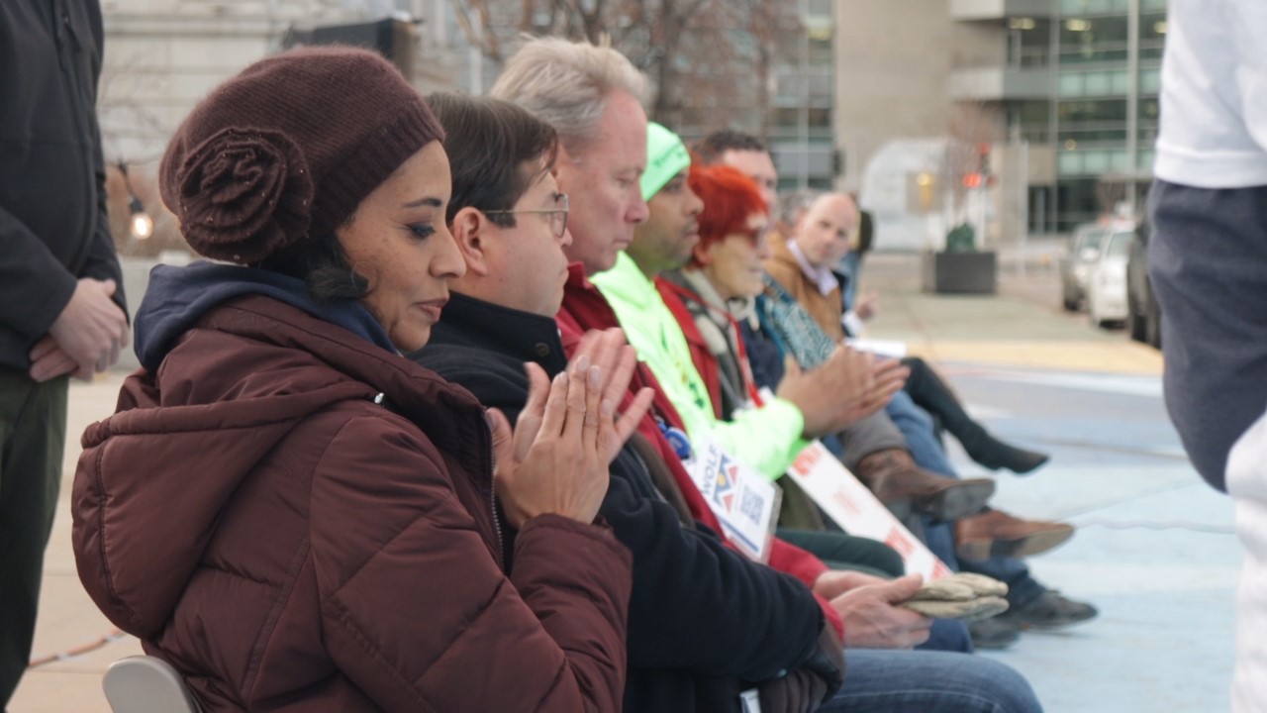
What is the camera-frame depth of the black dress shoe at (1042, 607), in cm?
519.9
